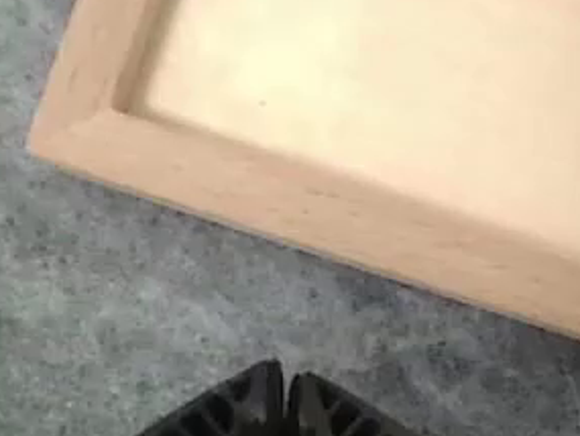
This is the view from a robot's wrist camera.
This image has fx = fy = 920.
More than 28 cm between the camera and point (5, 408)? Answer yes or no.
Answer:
No
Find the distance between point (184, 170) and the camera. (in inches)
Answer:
About 5.2 in
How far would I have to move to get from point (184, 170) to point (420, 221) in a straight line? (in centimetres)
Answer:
About 3.6 cm
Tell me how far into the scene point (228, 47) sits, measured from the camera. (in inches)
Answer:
About 5.5 in
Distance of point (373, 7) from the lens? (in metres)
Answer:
About 0.140 m
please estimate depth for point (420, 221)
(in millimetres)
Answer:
About 138 mm
